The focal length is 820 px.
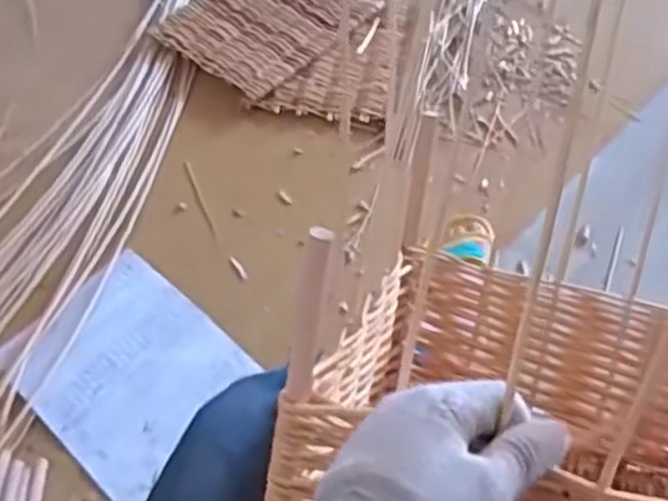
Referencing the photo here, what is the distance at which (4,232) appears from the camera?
1127mm

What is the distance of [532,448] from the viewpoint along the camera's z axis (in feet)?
1.370

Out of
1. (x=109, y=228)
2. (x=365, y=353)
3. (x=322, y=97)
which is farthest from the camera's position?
(x=322, y=97)

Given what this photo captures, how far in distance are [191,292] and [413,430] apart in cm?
71.6

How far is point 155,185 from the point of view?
1.174 metres

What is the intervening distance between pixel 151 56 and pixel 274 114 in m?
0.242

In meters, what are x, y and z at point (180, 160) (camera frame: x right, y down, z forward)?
(-0.225, -0.133, 1.201)

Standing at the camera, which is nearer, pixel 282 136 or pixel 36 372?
pixel 36 372

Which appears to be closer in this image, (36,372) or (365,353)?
(365,353)

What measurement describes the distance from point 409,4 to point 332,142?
0.318 meters

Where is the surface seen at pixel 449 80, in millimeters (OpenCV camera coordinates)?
(178, -262, 1253)

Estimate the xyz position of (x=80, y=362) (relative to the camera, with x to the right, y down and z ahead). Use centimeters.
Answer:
(-30.8, 13.4, 101.8)

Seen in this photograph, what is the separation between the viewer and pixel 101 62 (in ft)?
4.359

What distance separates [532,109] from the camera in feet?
4.004

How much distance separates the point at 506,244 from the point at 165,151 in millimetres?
512

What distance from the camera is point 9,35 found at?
53.56 inches

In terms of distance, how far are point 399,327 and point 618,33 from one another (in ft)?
2.609

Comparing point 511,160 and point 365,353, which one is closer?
point 365,353

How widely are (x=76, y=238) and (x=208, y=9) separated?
454 mm

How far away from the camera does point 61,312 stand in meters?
1.065

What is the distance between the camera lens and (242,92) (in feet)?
4.042

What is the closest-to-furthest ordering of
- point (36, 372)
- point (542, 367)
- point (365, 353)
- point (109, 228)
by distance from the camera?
point (365, 353) < point (542, 367) < point (36, 372) < point (109, 228)

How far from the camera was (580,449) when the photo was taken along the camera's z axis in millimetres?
707
